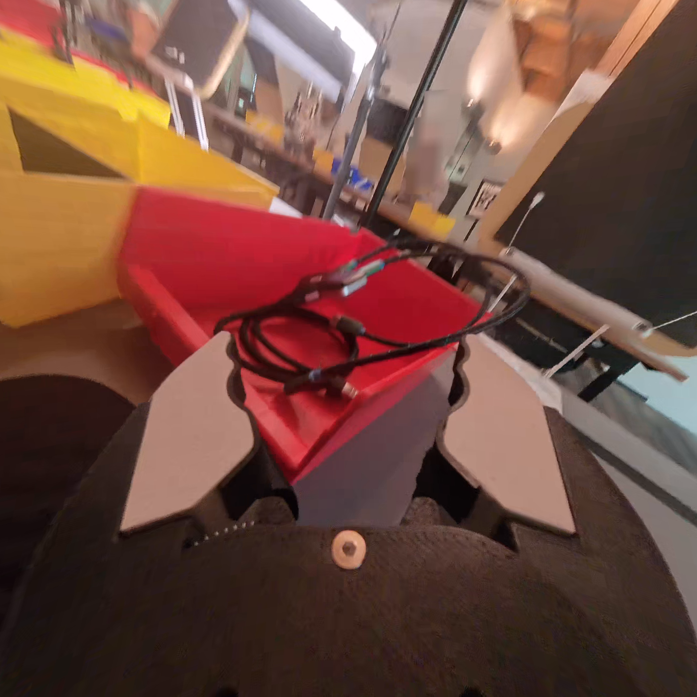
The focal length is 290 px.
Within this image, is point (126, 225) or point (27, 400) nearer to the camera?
point (27, 400)

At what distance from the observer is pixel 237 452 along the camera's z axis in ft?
0.232

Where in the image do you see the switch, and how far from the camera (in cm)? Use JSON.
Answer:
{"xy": [339, 281], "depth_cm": 29.7}

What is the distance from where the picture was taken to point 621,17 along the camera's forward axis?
9.690 ft

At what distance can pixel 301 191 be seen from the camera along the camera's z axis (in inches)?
96.67

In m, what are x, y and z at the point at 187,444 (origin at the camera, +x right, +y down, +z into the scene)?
(-0.040, 0.024, 0.073)

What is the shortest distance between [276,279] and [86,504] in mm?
296

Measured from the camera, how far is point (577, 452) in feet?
0.236

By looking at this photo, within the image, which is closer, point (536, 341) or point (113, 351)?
point (113, 351)

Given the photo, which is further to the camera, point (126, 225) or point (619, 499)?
point (126, 225)

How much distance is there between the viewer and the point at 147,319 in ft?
0.672

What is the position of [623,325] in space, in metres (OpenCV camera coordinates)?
(0.362, -0.031, 0.385)

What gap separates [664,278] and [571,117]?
0.854 feet

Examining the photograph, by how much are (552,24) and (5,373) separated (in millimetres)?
6677

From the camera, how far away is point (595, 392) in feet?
5.515

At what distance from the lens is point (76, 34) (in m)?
2.926

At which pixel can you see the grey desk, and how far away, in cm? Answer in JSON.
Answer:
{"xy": [622, 437], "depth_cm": 49.6}

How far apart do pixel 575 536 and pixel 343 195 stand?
2363 millimetres

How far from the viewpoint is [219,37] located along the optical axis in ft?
2.426

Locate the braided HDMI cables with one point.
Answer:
(392, 350)

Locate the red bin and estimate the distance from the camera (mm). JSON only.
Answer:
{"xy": [211, 249], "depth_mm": 249}
